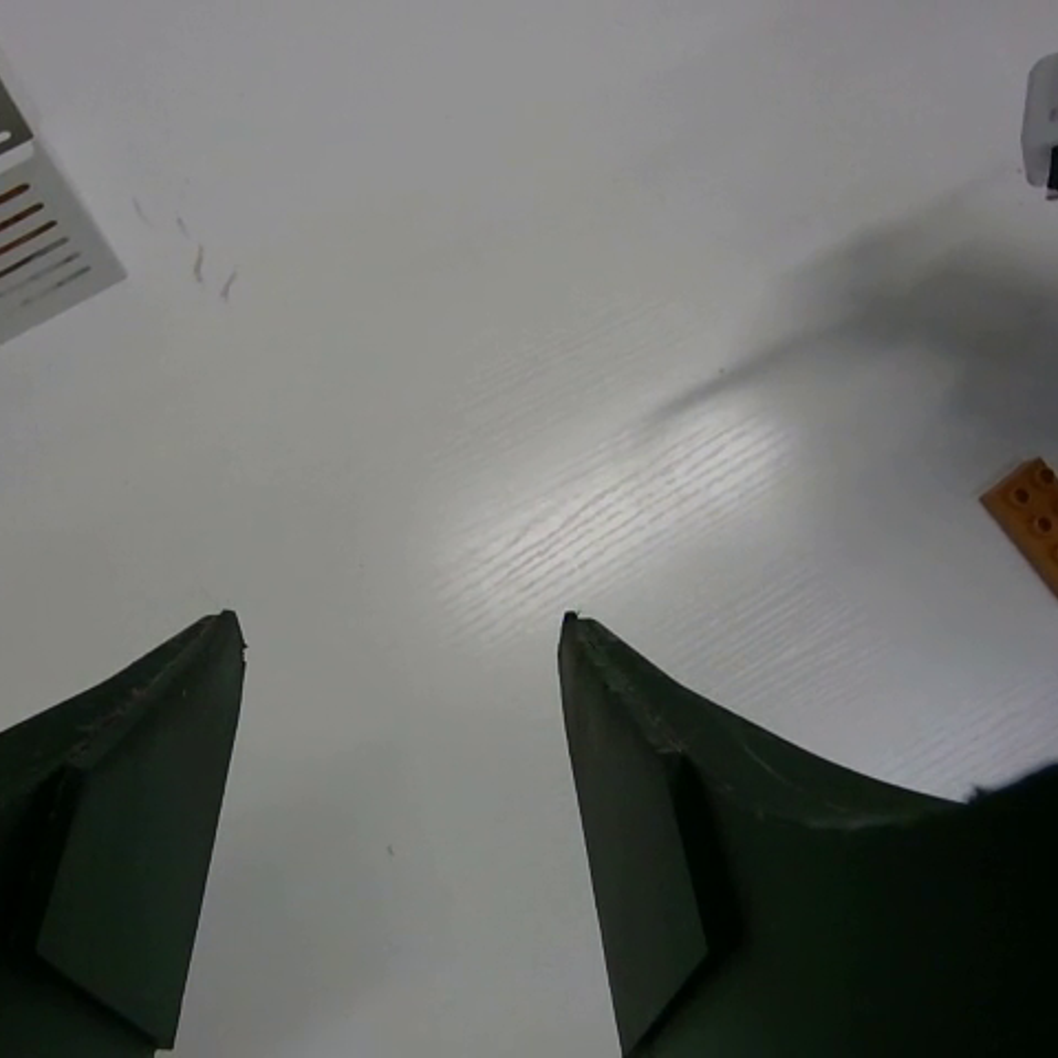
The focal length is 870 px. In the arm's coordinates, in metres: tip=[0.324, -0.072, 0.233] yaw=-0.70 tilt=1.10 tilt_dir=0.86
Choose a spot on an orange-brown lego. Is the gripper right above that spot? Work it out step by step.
Orange-brown lego: at (1032, 505)
Going straight down, the gripper lands at: (404, 693)
Gap right in the image ≈ 0.287 m
Gap up in the image ≈ 0.081 m
Image right, in the arm's axes = (cos(yaw), sin(yaw)) = (cos(-0.70), sin(-0.70)) = (0.765, -0.644)
Image up, in the arm's axes = (-sin(yaw), cos(yaw)) = (0.644, 0.765)
Move = gap right × image right + gap up × image up = 0.287 × (0.765, -0.644) + 0.081 × (0.644, 0.765) = (0.272, -0.123) m
New position = tip + move = (0.324, -0.072) + (0.272, -0.123) = (0.596, -0.195) m
Distance to move = √(0.272² + (-0.123)²) = 0.299 m
Lined up (within 0.02 m)? 0.299 ≥ 0.02, so no
